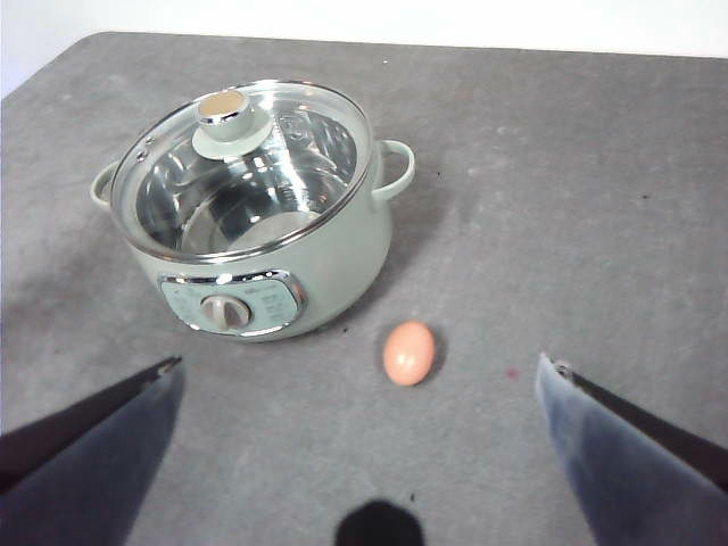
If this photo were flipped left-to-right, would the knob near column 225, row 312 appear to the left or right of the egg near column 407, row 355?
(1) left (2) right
(2) right
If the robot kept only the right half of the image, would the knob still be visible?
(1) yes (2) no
(2) no
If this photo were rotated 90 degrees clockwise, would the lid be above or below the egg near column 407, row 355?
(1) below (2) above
(2) above
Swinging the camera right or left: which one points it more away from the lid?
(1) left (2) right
(2) right
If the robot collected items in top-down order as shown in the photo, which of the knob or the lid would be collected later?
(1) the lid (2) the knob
(2) the knob
